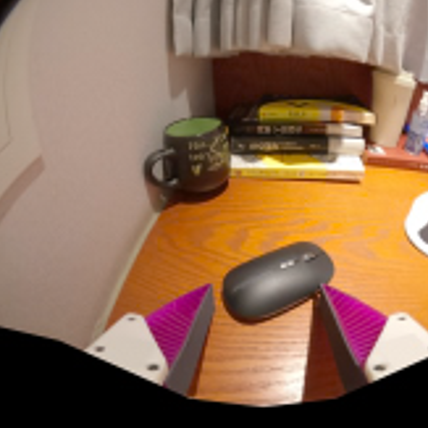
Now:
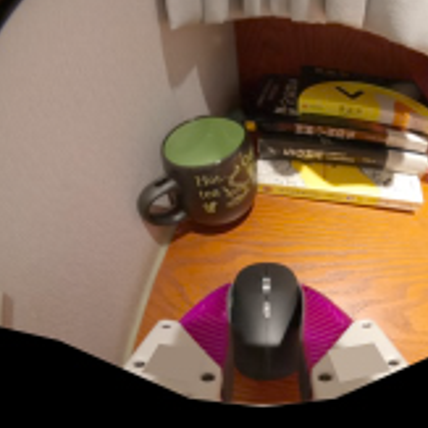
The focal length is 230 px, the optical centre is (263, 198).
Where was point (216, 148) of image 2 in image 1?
[202, 128]
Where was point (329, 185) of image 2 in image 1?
[285, 165]
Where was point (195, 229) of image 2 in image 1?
[184, 200]
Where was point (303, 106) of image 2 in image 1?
[262, 114]
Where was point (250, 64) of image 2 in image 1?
[224, 96]
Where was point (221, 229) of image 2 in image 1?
[204, 198]
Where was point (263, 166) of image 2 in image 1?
[235, 158]
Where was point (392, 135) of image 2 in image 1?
[331, 126]
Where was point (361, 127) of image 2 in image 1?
[306, 123]
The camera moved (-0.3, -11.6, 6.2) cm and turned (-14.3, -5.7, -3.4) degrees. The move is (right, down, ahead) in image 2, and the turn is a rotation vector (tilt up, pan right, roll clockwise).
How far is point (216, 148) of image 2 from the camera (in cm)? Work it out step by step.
Match in image 1: (202, 128)
Lens distortion: too large to triangulate
Depth ≈ 19.0 cm
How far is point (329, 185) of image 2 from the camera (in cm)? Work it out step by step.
Match in image 1: (285, 165)
Lens distortion: small
Without the rotation = (285, 165) rotated by (14.3, 5.7, 3.4) degrees = (315, 104)
Parallax in y = 104 − 185 = -81 px
Pixels from centre = 104 − 198 = -94 px
Depth = (focal length × move down − pixels from centre × move ahead) / parallax = (230 × (-11.6) − (-94) × 6.2) / (-81) = (-2668 − (-582.8)) / (-81) = -2085.2 / (-81) = 25.7 cm
